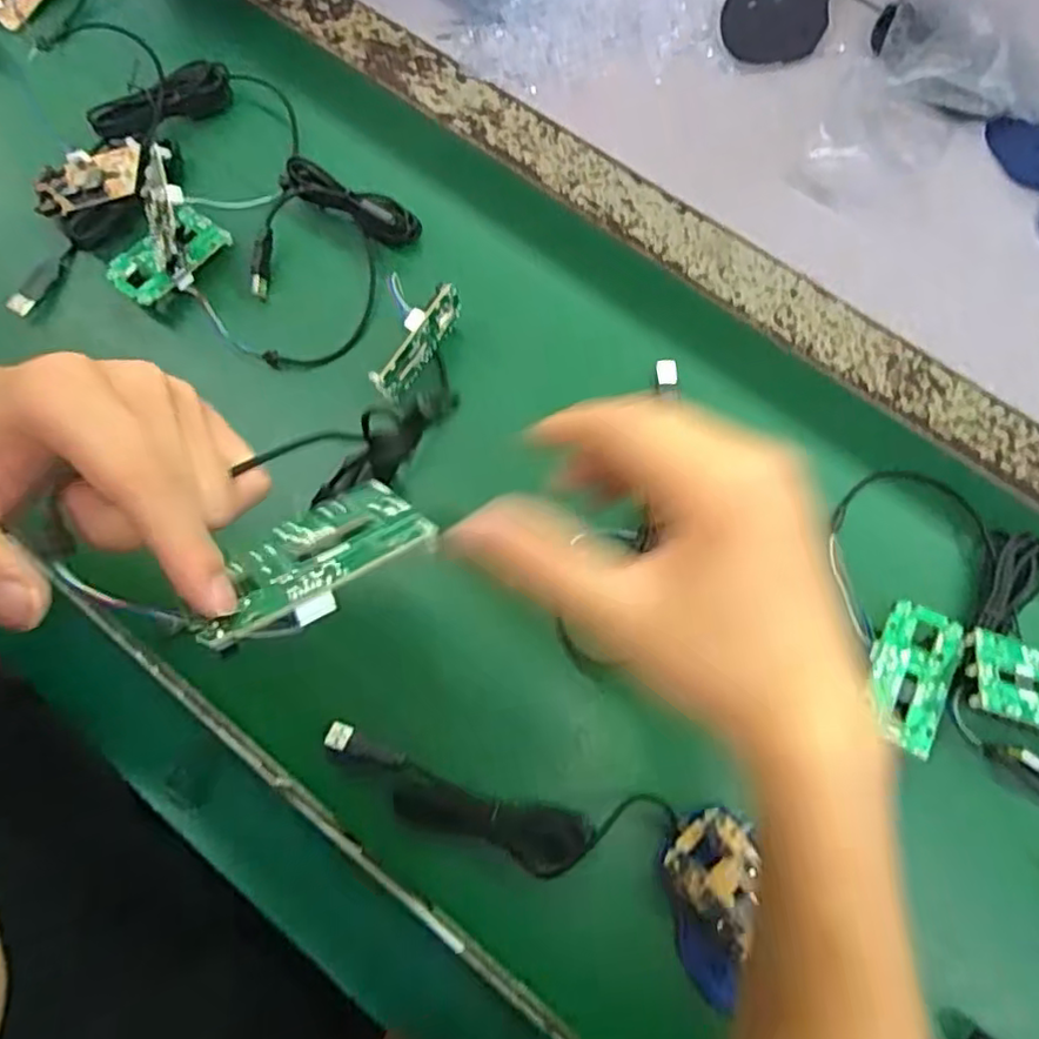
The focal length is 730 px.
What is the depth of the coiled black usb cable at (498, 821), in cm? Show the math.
Edges: (322, 741), (677, 826)
Real span ≈ 20.2 cm
Apparent span = √((677 - 322)² + (826 - 741)²) = 365 px
Depth = focal length × real span / apparent span = 730 × 20.2 / 365 = 40.4 cm
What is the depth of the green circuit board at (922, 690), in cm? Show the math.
Edges: (945, 616), (901, 751)
Real span ≈ 8.0 cm
Apparent span = √((945 - 901)² + (751 - 616)²) = 142 px
Depth = focal length × real span / apparent span = 730 × 8.0 / 142 = 41.1 cm
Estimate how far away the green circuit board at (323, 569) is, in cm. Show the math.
Edges: (195, 640), (426, 517)
Real span ≈ 8.7 cm
Apparent span = √((426 - 195)² + (640 - 517)²) = 262 px
Depth = focal length × real span / apparent span = 730 × 8.7 / 262 = 24.2 cm
